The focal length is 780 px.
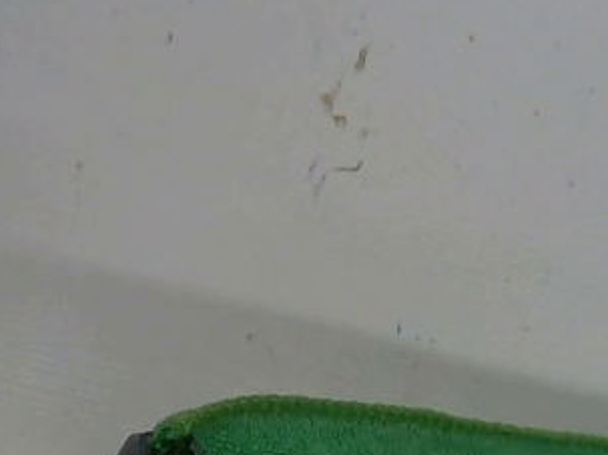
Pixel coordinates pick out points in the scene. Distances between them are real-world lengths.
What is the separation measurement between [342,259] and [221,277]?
2.52 inches

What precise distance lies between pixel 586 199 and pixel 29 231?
0.996ft

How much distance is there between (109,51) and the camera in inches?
16.68

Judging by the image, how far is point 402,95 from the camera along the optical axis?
0.455 metres

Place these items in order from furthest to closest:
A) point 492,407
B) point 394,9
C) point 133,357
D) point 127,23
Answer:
1. point 394,9
2. point 127,23
3. point 492,407
4. point 133,357

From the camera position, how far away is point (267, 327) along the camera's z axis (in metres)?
0.390

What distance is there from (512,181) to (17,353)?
0.280m

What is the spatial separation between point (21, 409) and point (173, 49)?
0.209 metres

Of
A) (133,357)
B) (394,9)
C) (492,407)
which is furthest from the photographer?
(394,9)

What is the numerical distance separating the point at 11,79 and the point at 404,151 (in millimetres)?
214

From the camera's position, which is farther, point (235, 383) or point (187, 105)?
point (187, 105)

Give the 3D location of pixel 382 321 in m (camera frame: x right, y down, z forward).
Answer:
(0.039, 0.049, 0.405)

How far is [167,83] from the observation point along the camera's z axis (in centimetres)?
42.5

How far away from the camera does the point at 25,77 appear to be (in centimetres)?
40.7

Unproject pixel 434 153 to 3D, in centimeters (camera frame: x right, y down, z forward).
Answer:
(7.0, -3.9, 44.7)

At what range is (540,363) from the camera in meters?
0.418

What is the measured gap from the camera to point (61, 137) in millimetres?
400

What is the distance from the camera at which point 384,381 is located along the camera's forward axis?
394mm

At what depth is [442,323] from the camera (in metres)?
0.413

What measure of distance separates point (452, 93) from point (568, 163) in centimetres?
7.6

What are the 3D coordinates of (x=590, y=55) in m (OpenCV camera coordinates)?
(0.166, -0.099, 0.494)

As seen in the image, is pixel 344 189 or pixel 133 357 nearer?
pixel 133 357

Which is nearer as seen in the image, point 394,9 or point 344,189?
point 344,189
